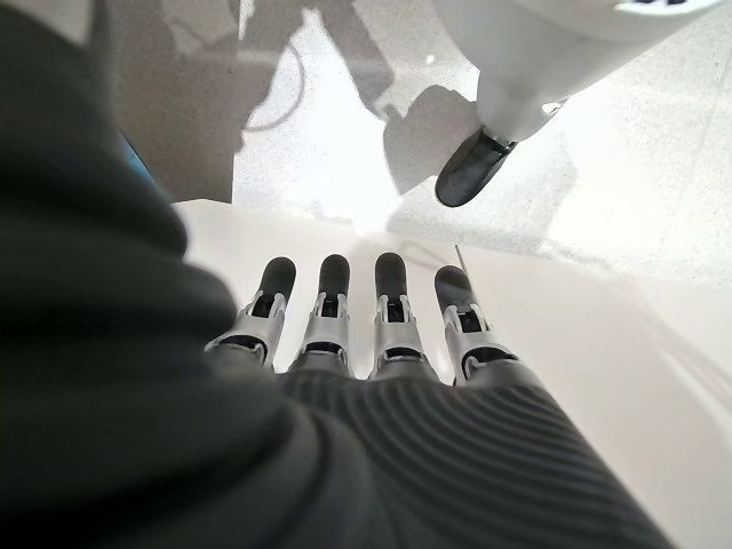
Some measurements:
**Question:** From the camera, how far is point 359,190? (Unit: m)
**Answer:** 0.613

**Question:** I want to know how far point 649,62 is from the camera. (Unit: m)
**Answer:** 0.527

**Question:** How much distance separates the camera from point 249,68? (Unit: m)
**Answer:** 0.590

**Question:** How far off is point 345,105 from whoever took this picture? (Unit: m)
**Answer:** 0.578

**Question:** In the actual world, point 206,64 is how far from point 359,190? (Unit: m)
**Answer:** 0.320

